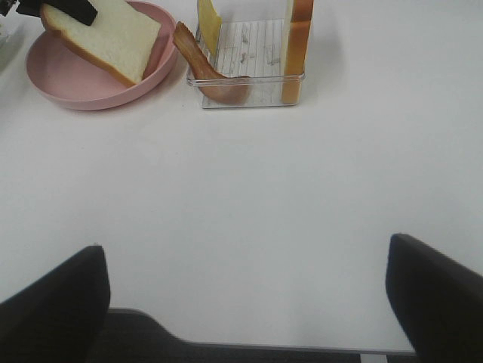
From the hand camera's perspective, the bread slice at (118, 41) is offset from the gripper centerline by 49 millimetres up.
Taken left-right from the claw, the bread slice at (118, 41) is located 146 millimetres left.
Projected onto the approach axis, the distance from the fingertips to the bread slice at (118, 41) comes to 400 millimetres.
